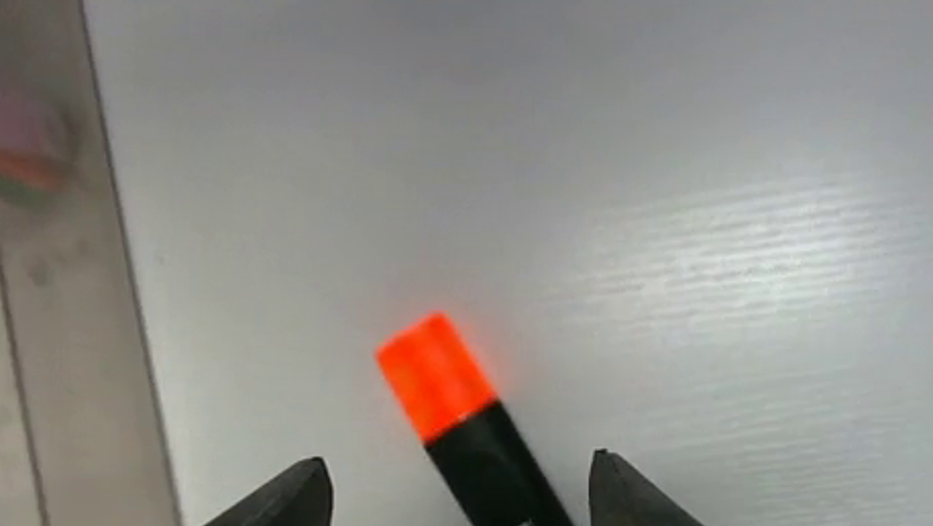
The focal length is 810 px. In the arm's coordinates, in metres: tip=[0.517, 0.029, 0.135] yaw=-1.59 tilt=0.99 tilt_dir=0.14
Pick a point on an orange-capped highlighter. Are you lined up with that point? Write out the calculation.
Orange-capped highlighter: at (471, 439)
Going straight down, the gripper lands at: (550, 462)
Error right in the image ≈ -0.021 m
Error up in the image ≈ 0.007 m
Image right, in the arm's axes = (cos(yaw), sin(yaw)) = (cos(-1.59), sin(-1.59)) = (-0.019, -1.000)
Image up, in the arm's axes = (-sin(yaw), cos(yaw)) = (1.000, -0.019)
Move = error right × image right + error up × image up = -0.021 × (-0.019, -1.000) + 0.007 × (1.000, -0.019) = (0.007, 0.021) m
Target = tip + move = (0.517, 0.029) + (0.007, 0.021) = (0.524, 0.050) m
Length of the move = √(0.007² + 0.021²) = 0.022 m
Lined up (within 0.02 m)? 0.022 ≥ 0.02, so no
